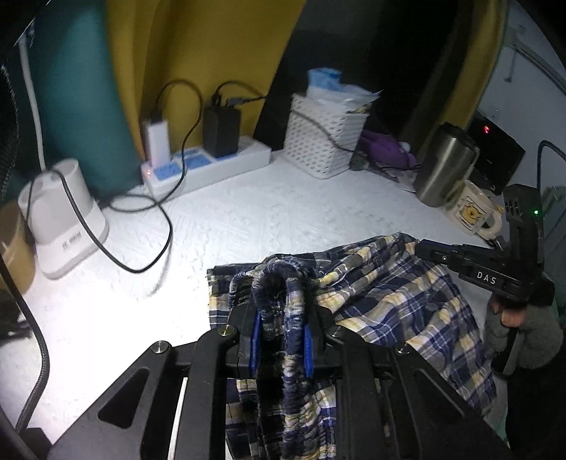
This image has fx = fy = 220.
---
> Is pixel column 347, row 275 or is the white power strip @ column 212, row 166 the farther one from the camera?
white power strip @ column 212, row 166
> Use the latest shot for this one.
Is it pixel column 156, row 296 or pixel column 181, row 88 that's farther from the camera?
pixel column 181, row 88
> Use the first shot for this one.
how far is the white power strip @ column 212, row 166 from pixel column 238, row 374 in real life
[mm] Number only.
259
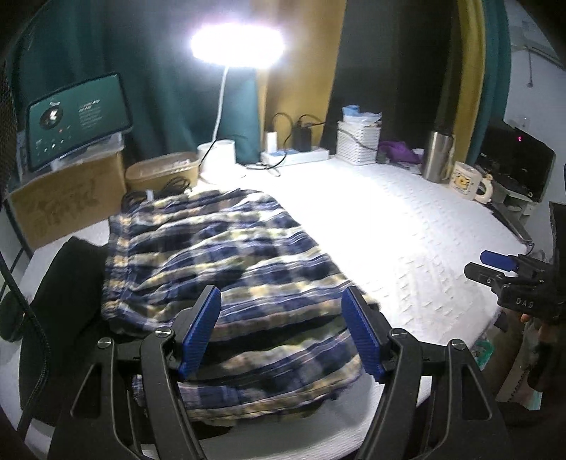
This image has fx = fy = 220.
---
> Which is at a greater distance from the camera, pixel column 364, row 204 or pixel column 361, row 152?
pixel column 361, row 152
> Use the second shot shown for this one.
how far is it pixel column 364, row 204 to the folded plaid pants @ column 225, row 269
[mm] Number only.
303
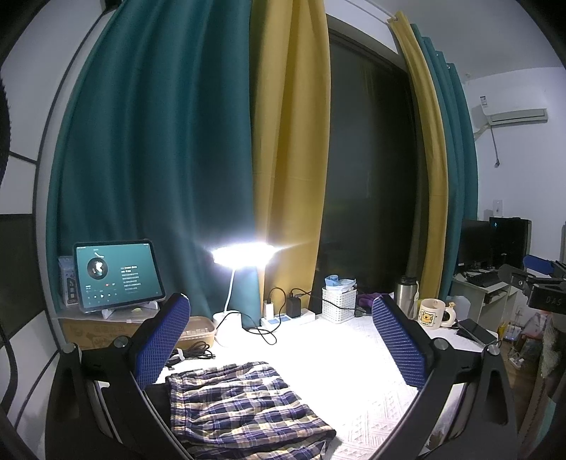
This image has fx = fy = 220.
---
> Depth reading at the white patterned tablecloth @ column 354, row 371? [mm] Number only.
432
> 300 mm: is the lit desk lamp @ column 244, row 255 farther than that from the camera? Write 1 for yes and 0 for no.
1
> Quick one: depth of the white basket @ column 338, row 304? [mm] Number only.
697
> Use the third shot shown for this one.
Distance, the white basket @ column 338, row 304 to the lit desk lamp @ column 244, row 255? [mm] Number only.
388
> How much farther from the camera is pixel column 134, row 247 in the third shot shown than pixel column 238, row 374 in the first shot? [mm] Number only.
398
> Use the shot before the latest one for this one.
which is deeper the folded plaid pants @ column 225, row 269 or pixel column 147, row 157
pixel column 147, row 157
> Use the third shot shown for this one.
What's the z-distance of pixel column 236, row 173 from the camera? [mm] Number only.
499
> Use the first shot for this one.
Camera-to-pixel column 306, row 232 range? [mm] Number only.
251
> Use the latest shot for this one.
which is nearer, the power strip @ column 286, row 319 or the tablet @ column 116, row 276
tablet
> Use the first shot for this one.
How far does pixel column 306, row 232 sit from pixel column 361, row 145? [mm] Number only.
291
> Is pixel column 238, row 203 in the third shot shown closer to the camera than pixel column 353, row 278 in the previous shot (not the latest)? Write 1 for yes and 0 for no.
0
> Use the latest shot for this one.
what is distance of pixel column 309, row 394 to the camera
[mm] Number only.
367
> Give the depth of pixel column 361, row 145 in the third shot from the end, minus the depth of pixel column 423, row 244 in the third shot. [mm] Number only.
-470
